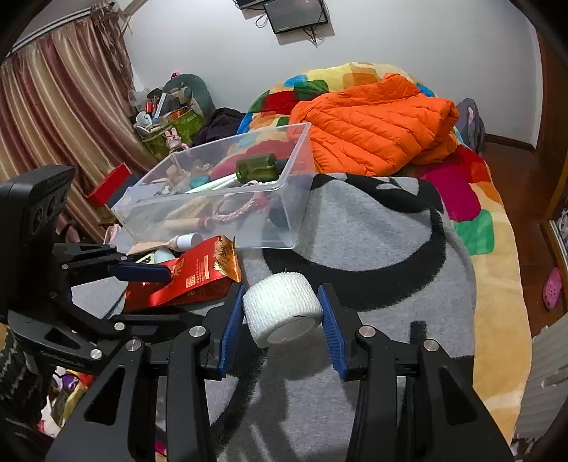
closest to lens, the green bottle at (257, 169) or the red foil packet at (191, 281) ... red foil packet
camera depth of the white bandage roll at (280, 307) (cm) ... 9.4
deeper of the point at (266, 412) and the point at (273, 237) ... point at (273, 237)
larger camera distance the point at (303, 141) or the point at (384, 141) ... point at (384, 141)
true distance the white bandage roll at (280, 307) to the point at (384, 141) (cm) ... 41.6
the green bottle at (257, 169) distance from the red foil packet at (191, 281) (cm) ... 18.1
